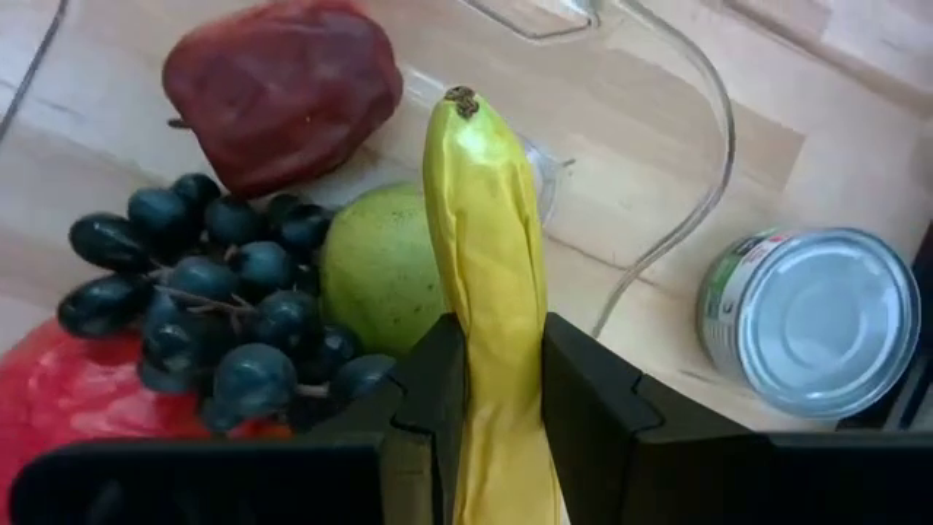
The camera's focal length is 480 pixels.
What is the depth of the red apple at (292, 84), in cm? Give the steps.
Actual size ≈ 7.0 cm
Opposite edges: (195, 133), (387, 37)
Apparent size = √((387 − 195)² + (133 − 37)²) = 215 px
Distance from the camera = focal length × actual size / apparent size = 480 × 7.0 / 215 = 15.6 cm
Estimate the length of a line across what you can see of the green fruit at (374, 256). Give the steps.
Actual size ≈ 5.2 cm
Opposite edges: (362, 195), (394, 352)
Apparent size = √((394 − 362)² + (352 − 195)²) = 160 px
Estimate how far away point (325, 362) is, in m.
0.126
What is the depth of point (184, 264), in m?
0.128
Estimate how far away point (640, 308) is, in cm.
23.0
